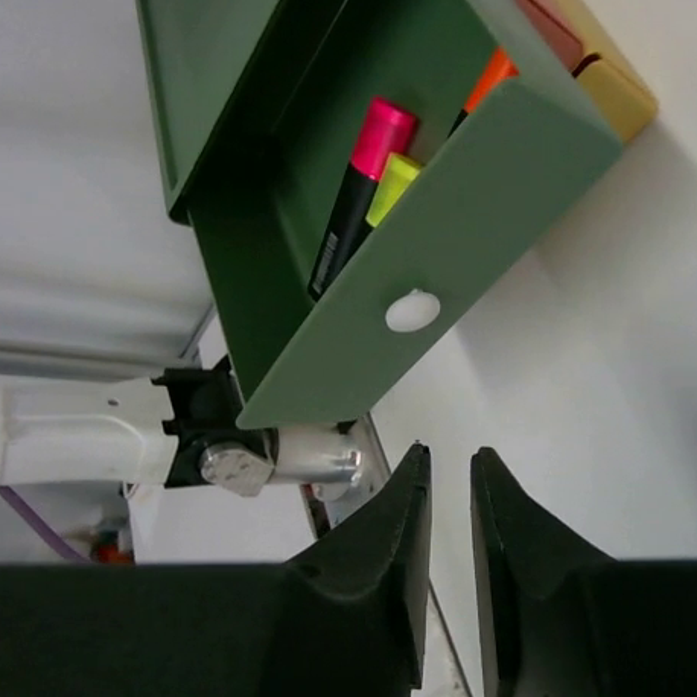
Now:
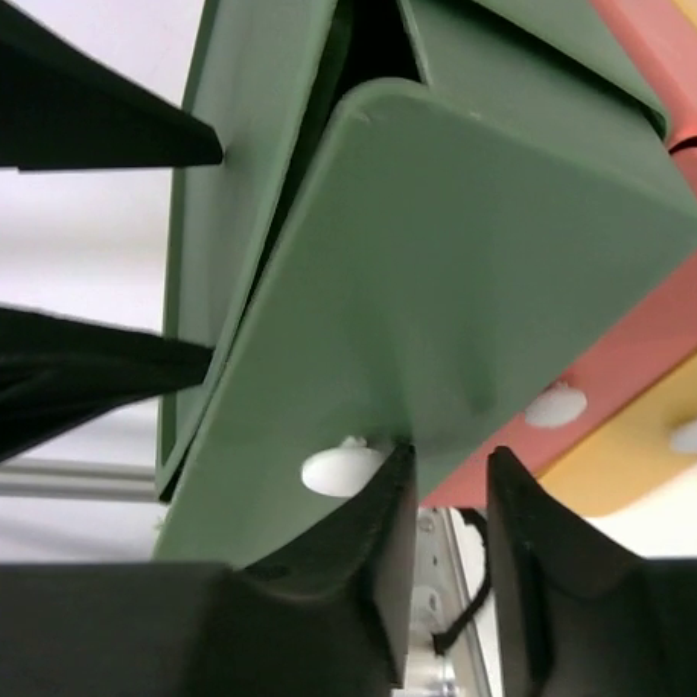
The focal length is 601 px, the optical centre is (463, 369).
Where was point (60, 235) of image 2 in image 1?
out of view
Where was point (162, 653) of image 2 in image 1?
on the gripper
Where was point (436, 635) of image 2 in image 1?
[341, 422]
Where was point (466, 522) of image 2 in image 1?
hidden
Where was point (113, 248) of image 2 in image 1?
[5, 115]
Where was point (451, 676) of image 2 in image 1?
[352, 448]
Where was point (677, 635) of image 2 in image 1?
on the gripper
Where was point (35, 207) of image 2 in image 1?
out of view
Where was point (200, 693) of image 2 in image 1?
on the gripper
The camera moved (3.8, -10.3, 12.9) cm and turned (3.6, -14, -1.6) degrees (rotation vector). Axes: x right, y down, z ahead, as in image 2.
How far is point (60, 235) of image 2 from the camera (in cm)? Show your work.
In image 1: out of view, so can't triangulate
Depth ≈ 51.9 cm
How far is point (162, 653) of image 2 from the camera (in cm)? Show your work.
In image 1: it moves with the camera, so can't triangulate
Depth ≈ 3.2 cm
